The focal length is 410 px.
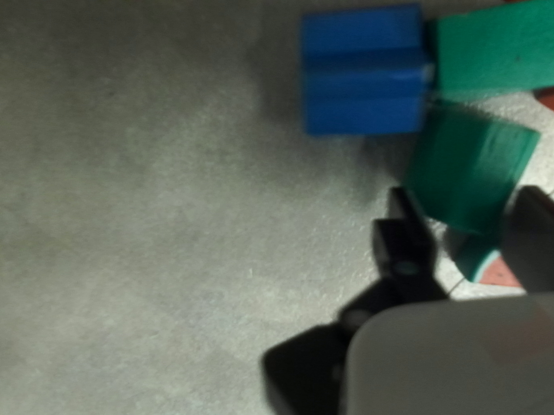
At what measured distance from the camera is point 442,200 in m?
0.14

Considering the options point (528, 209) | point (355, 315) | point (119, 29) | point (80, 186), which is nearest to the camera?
point (355, 315)

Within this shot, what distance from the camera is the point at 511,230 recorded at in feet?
0.42

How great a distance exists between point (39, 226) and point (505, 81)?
0.20m

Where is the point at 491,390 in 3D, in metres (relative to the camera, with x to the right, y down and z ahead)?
(0.034, 0.029, 0.063)

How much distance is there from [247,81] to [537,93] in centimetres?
11.7

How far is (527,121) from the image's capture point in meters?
0.17

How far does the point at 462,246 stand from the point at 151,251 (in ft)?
0.45

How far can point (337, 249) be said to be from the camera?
18.9cm

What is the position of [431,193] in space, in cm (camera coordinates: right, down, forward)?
(5.5, -0.5, 14.4)

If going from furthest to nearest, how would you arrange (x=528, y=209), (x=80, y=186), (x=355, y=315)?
(x=80, y=186) > (x=528, y=209) > (x=355, y=315)

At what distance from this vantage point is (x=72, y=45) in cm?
17.0

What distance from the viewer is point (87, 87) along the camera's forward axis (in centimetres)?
17.5

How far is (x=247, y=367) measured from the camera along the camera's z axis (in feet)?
0.70

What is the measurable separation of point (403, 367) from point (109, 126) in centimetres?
15.5

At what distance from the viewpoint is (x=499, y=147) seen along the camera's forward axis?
0.13m

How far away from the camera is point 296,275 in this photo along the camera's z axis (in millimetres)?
195

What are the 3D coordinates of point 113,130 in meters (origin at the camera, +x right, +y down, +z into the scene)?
(-0.068, -0.032, 0.179)

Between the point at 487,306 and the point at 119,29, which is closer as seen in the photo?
the point at 487,306

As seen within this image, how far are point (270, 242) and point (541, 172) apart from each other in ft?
0.40

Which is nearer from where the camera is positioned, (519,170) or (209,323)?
(519,170)

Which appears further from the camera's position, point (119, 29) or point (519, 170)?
point (119, 29)

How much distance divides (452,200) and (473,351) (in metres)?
0.08
